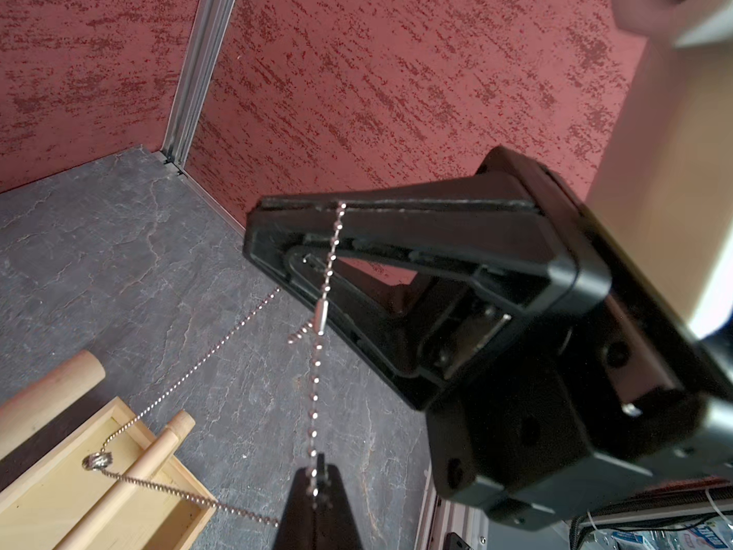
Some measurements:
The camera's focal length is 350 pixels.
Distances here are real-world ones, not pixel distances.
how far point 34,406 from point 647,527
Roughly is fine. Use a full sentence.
The distance of point 34,406 from point 647,527 is about 89 cm.
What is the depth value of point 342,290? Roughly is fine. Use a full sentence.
From the lens, point 342,290 is about 12 cm away.
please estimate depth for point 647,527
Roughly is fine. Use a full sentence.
Seen from the camera, point 647,527 lies at a depth of 66 cm.
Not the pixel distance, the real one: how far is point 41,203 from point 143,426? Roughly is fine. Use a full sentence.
A straight line from point 41,203 to point 143,426 would be 32 cm long.
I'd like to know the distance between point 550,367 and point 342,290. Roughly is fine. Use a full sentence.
Taking depth into account, point 550,367 and point 342,290 are 6 cm apart.
